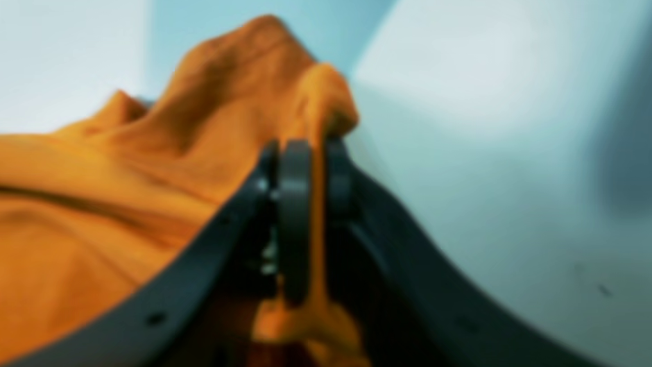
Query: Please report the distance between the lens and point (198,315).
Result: around 60mm
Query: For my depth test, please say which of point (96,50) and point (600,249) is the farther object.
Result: point (96,50)
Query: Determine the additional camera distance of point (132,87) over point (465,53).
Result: around 36mm
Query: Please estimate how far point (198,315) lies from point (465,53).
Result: around 161mm
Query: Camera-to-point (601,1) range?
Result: around 164mm
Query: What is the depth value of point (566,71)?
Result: around 164mm
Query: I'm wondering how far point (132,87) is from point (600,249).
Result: around 238mm
